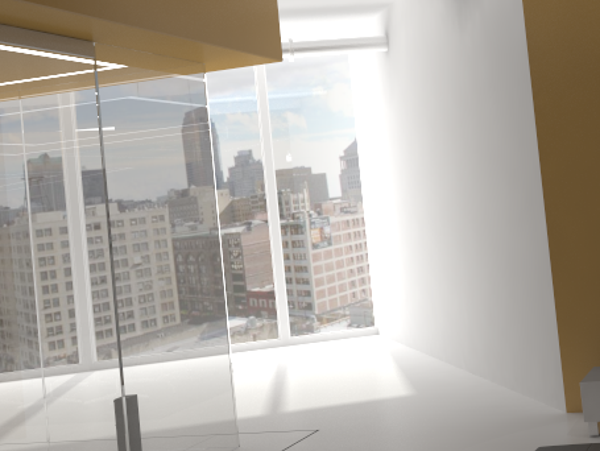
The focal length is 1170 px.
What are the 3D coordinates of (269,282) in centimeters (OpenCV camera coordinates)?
(-44, 85, 1771)

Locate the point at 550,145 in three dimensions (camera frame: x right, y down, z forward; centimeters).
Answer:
(214, -68, 986)

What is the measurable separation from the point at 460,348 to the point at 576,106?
4.19 m

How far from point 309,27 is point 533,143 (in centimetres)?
676

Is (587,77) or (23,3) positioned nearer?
(23,3)

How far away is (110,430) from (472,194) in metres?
5.09

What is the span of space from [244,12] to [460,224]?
4.00m

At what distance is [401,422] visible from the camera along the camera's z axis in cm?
1038

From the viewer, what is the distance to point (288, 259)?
17.7 meters

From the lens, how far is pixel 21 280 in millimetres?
7570

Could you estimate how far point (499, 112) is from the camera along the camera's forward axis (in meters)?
10.9

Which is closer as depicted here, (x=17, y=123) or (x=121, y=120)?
(x=17, y=123)

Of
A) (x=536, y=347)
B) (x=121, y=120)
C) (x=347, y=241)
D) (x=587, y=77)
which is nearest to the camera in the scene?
(x=121, y=120)

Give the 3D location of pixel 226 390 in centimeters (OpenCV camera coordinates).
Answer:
(-61, 138, 1001)

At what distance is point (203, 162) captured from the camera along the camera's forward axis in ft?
32.7

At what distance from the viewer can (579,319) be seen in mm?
9828

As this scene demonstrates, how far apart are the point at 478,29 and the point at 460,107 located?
112 centimetres

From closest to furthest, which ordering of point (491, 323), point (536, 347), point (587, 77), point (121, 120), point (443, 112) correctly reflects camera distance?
point (121, 120) < point (587, 77) < point (536, 347) < point (491, 323) < point (443, 112)

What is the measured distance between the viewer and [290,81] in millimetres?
17770

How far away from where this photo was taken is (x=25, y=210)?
7660 mm

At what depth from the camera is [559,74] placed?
9.79 m

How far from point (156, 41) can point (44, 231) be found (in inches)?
70.2

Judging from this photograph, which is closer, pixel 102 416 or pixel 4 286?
pixel 4 286
